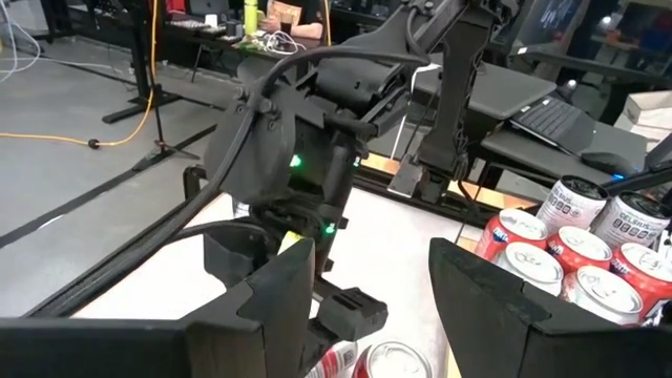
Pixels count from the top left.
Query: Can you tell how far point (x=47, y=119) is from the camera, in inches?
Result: It's about 93.7in away.
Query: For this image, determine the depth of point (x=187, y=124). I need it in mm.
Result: Somewhere near 2620mm.
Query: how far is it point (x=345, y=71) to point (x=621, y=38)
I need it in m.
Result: Best guess: 3.870m.
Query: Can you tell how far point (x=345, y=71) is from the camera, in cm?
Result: Point (x=345, y=71) sits about 27.0cm away.
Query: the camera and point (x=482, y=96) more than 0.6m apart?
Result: Yes.
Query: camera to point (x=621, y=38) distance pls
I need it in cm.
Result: It's roughly 296.1cm from the lens.
